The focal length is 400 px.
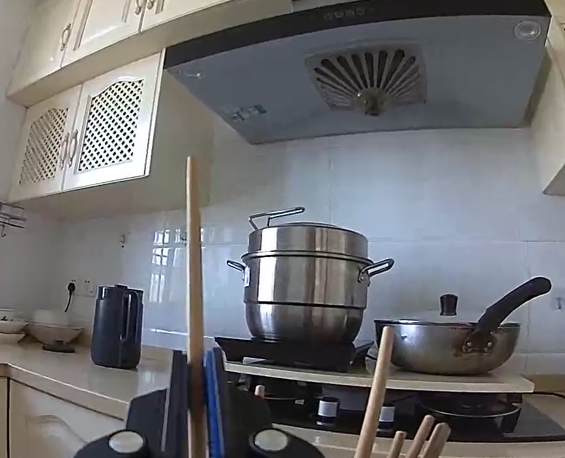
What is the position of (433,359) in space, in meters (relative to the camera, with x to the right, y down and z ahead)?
(0.279, 0.221, 0.654)

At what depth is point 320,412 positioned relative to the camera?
62.1 cm

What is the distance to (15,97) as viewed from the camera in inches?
52.56

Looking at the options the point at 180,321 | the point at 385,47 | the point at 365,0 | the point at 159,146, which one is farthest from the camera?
the point at 180,321

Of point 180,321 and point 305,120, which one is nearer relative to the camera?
point 305,120

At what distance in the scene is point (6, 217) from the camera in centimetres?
132.4

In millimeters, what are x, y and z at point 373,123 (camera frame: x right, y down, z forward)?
(286, -317, 1174)

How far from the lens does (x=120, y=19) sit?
1.130 meters

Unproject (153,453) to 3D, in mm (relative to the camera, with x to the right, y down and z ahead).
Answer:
(-26, 49, 74)

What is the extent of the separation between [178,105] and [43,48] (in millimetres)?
696

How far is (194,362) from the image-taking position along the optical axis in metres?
0.118

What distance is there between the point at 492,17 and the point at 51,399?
4.014 feet

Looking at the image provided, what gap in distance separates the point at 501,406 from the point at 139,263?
1.279 m

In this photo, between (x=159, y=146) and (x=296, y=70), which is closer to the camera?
(x=296, y=70)

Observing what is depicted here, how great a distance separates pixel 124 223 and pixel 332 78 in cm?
97.7

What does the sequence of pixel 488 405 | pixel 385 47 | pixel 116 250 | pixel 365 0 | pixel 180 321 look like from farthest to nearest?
1. pixel 116 250
2. pixel 180 321
3. pixel 385 47
4. pixel 365 0
5. pixel 488 405

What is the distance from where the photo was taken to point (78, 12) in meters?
1.259

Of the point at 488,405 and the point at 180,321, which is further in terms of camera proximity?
the point at 180,321

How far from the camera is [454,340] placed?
63.1cm

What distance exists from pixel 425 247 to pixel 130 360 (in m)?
0.889

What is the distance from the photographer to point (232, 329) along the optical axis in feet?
4.113

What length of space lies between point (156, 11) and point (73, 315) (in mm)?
1244

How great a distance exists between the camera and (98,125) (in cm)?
121.3
